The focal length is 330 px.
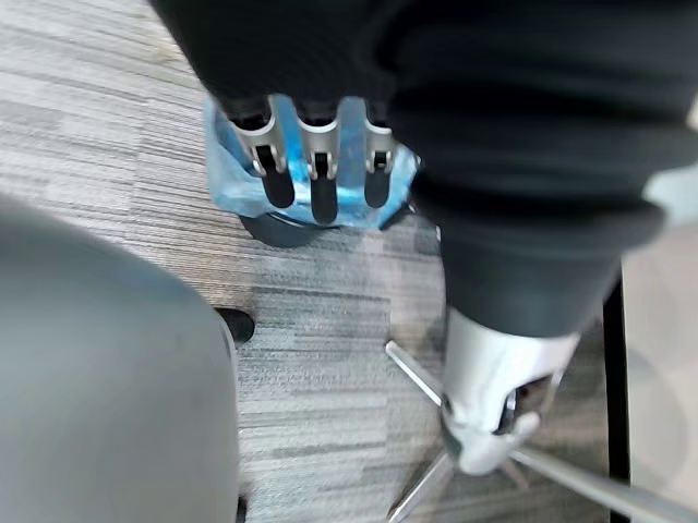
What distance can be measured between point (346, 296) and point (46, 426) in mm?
552

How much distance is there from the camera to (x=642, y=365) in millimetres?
771

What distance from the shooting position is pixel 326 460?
1.907 ft

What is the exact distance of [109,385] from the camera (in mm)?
93

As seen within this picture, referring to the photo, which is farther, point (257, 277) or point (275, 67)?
point (257, 277)

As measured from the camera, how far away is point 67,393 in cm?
8.2

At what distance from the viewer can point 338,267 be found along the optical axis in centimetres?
62.6

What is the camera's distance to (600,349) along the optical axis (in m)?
0.854

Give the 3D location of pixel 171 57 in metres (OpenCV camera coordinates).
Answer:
(-0.320, -0.359, 0.556)

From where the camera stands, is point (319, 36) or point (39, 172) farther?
point (39, 172)

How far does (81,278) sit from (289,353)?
1.657ft

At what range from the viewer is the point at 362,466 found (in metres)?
0.603

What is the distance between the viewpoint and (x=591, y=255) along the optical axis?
0.170 ft

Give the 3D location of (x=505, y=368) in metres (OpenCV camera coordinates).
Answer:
(0.029, 0.020, 0.067)

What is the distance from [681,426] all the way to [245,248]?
3.135 ft

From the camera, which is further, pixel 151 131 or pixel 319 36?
pixel 151 131

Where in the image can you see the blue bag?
[228, 185]

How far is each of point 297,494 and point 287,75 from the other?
2.145ft
